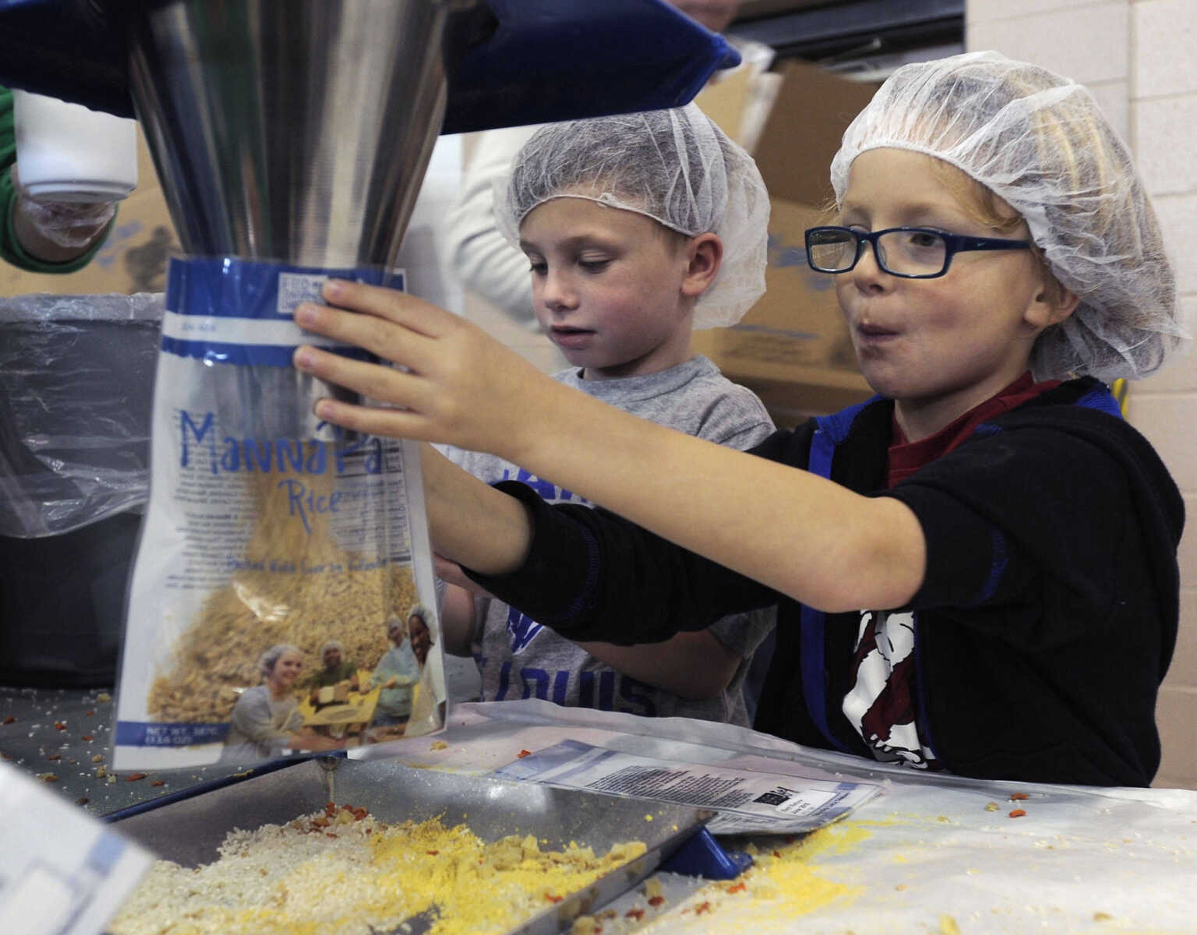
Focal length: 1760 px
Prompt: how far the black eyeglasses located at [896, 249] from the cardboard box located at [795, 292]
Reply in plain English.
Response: Straight line: 32.5 inches.

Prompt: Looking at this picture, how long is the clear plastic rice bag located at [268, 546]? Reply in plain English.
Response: around 8.5 inches

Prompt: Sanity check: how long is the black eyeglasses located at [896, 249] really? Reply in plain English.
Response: Roughly 5.3 inches.

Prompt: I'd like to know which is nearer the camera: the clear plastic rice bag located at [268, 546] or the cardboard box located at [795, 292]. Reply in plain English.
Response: The clear plastic rice bag is the nearer one.

